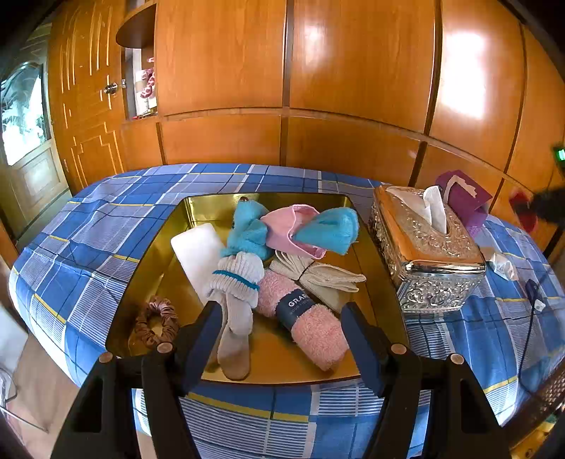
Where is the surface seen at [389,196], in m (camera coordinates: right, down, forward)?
(0.146, -0.067, 0.258)

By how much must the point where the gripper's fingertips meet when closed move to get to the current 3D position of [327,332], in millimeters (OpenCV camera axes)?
(41, 39, 43)

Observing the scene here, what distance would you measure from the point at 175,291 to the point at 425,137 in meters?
0.66

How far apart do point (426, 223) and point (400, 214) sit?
0.107 feet

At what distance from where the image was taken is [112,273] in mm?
262

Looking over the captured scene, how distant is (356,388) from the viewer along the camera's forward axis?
0.17 m

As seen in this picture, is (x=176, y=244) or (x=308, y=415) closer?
(x=308, y=415)

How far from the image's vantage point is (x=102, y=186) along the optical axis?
1.665 ft

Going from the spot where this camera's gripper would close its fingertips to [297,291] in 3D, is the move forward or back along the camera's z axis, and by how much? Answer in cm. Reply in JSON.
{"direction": "forward", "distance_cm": 7.8}

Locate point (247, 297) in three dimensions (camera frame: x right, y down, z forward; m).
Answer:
(-0.030, 0.046, 0.192)

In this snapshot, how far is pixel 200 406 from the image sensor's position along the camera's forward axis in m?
0.15

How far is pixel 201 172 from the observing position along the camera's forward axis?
0.52 meters

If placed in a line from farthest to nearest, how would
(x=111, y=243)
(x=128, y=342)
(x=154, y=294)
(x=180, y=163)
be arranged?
(x=180, y=163) → (x=111, y=243) → (x=154, y=294) → (x=128, y=342)

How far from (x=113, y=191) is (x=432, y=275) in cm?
72.5

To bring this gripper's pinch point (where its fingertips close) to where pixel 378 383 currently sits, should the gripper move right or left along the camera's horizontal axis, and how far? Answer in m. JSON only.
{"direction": "right", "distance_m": 0.037}

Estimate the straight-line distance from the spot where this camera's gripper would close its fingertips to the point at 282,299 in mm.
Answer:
74

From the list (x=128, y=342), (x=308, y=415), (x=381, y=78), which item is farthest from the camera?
(x=381, y=78)

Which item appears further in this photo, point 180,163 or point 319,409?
point 180,163

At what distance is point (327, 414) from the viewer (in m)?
0.15

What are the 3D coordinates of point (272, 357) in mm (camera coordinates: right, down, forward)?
(-8, 109, 195)

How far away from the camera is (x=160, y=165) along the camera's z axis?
1.999 ft

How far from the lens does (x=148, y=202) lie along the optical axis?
1.374 feet

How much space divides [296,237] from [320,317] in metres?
0.07

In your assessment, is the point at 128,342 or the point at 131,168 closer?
the point at 128,342

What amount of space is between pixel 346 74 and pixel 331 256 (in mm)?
441

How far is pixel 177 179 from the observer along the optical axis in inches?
19.76
